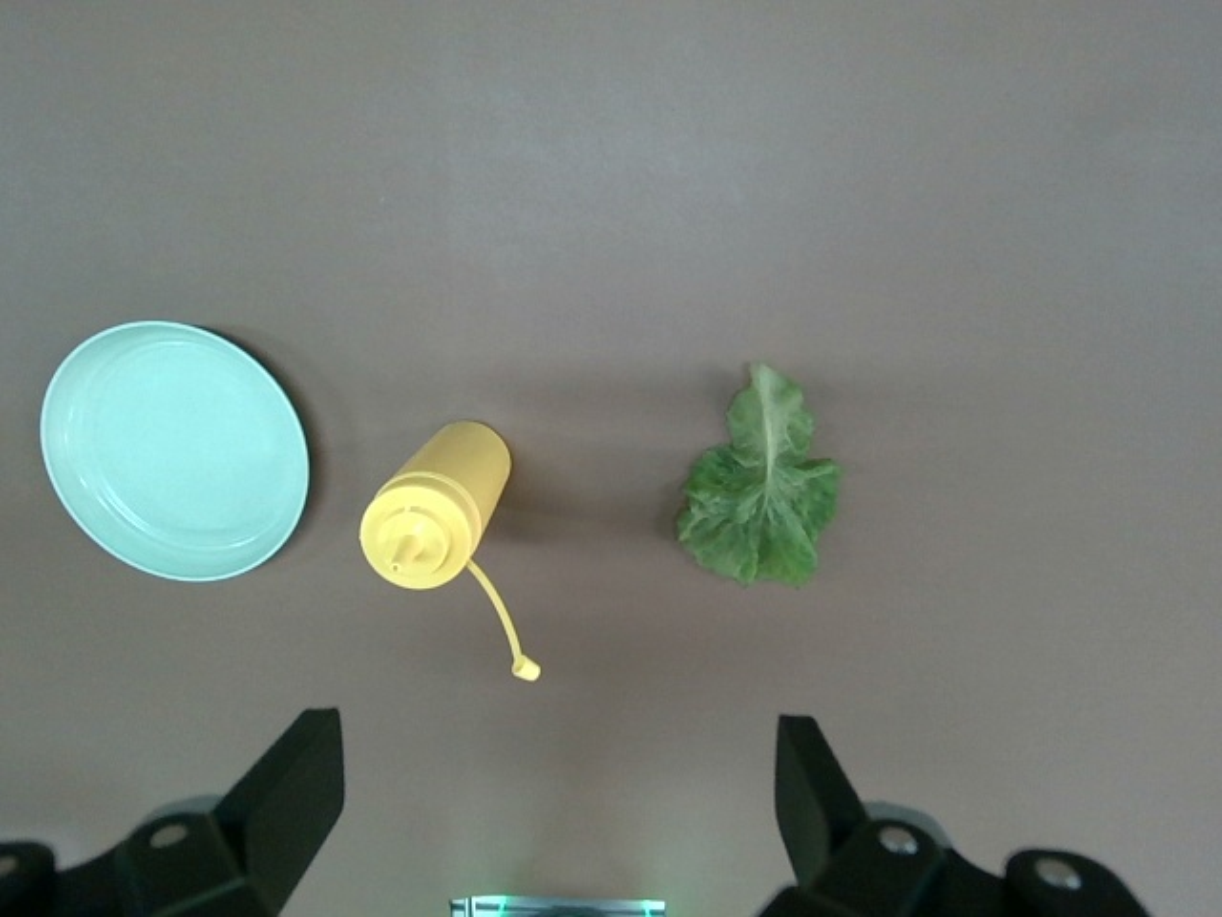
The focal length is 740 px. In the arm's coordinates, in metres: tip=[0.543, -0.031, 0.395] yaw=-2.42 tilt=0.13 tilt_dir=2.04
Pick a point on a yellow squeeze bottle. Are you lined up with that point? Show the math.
Yellow squeeze bottle: at (436, 505)
Spot straight below the gripper: (612, 413)
Error right in the image ≈ -0.092 m
Error up in the image ≈ -0.020 m
Image right, in the arm's axes = (cos(yaw), sin(yaw)) = (cos(-2.42), sin(-2.42)) = (-0.751, -0.661)
Image up, in the arm's axes = (-sin(yaw), cos(yaw)) = (0.661, -0.751)
Move = error right * image right + error up * image up = -0.092 * (-0.751, -0.661) + (-0.020) * (0.661, -0.751) = (0.056, 0.076) m
Target = tip + move = (0.543, -0.031) + (0.056, 0.076) = (0.599, 0.045) m
Length of the move = sqrt(0.056^2 + 0.076^2) = 0.094 m
Lined up (within 0.02 m)? 0.094 >= 0.02, so no
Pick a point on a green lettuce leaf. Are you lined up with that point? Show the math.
Green lettuce leaf: at (762, 491)
Spot straight below the gripper: (612, 413)
Error right in the image ≈ 0.110 m
Error up in the image ≈ -0.055 m
Image right, in the arm's axes = (cos(yaw), sin(yaw)) = (cos(-2.42), sin(-2.42)) = (-0.751, -0.661)
Image up, in the arm's axes = (-sin(yaw), cos(yaw)) = (0.661, -0.751)
Move = error right * image right + error up * image up = 0.110 * (-0.751, -0.661) + (-0.055) * (0.661, -0.751) = (-0.119, -0.031) m
Target = tip + move = (0.543, -0.031) + (-0.119, -0.031) = (0.424, -0.062) m
Length of the move = sqrt((-0.119)^2 + (-0.031)^2) = 0.123 m
Lined up (within 0.02 m)? 0.123 >= 0.02, so no
